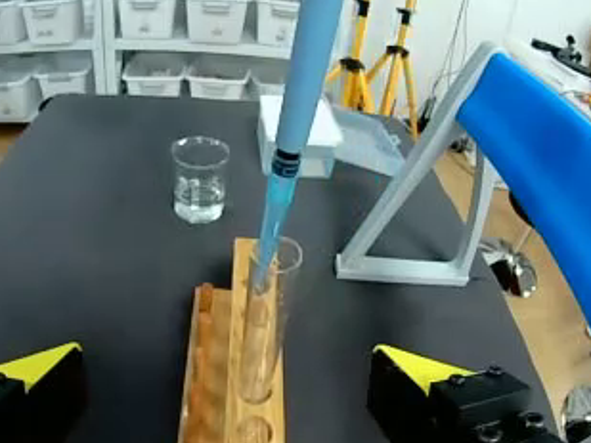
<question>How far off is the spot at pixel (x=446, y=279) from whoever took this picture? Round it. Reply in plain English.</question>
<answer>Maybe 18 inches.</answer>
<question>Now determine: the test tube at (x=264, y=317) or the spot at pixel (x=328, y=293), which is farther from the camera? Reply in plain English.</question>
<answer>The spot at pixel (x=328, y=293) is the more distant one.</answer>
<question>What's the length of the vector from the test tube at (x=264, y=317) to the spot at pixel (x=207, y=153)? Round it. Reply in plain English.</question>
<answer>About 12 inches, straight-line.</answer>
<question>Between the spot at pixel (x=113, y=317) and the spot at pixel (x=155, y=2), what's the distance? Round it. Reply in plain English.</question>
<answer>About 65 inches.</answer>
<question>What's farther from the viewpoint: the spot at pixel (x=207, y=153) or the spot at pixel (x=155, y=2)? Reply in plain English.</question>
<answer>That would be the spot at pixel (x=155, y=2).</answer>
<question>From where the camera stands, is the spot at pixel (x=113, y=317) or the spot at pixel (x=496, y=201) closer? Reply in plain English.</question>
<answer>That would be the spot at pixel (x=113, y=317).</answer>
<question>How far into the scene is the spot at pixel (x=125, y=417), counting from the camera? Round it. Reply in plain English.</question>
<answer>Roughly 11 inches.</answer>
